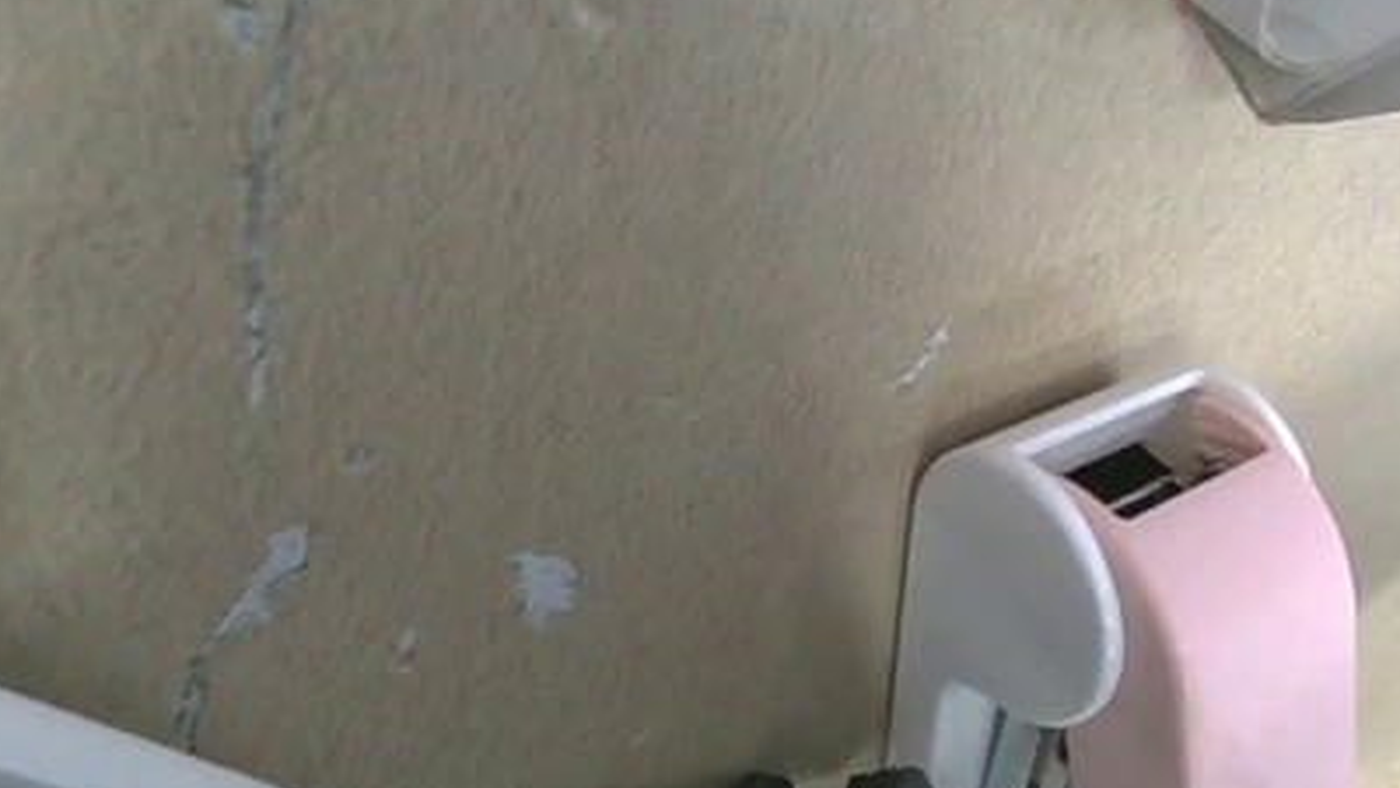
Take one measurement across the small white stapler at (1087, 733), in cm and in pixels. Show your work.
True size: about 4.4 cm
Endpoints: (890, 733), (1352, 733)
Apparent size = 1352 - 890 = 462 px
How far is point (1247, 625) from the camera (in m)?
0.123
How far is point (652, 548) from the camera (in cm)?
12.1
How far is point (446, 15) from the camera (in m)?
0.085
